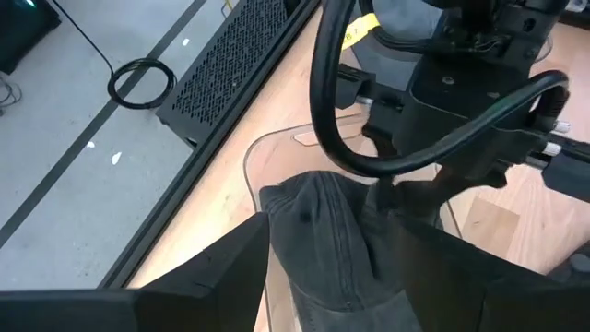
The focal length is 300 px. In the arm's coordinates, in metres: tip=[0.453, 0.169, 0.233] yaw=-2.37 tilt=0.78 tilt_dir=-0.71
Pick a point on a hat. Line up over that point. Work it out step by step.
Hat: pixel (322, 241)
Where the gripper would land: (326, 267)
Offset right in the picture ≈ -0.003 m
Offset up in the picture ≈ 0.021 m
Picture right, in the arm's axes = (cos(yaw), sin(yaw)) = (cos(-2.37), sin(-2.37)) = (-0.717, -0.697)
Picture up, in the arm's axes = (-sin(yaw), cos(yaw)) = (0.697, -0.717)
Move = offset right × picture right + offset up × picture up = -0.003 × (-0.717, -0.697) + 0.021 × (0.697, -0.717) = (0.017, -0.013) m
Target = tip + move = (0.453, 0.169) + (0.017, -0.013) = (0.470, 0.156) m
Distance to move = √(0.017² + (-0.013)²) = 0.021 m
Lined up to begin with (within 0.02 m)? 0.021 ≥ 0.02, so no
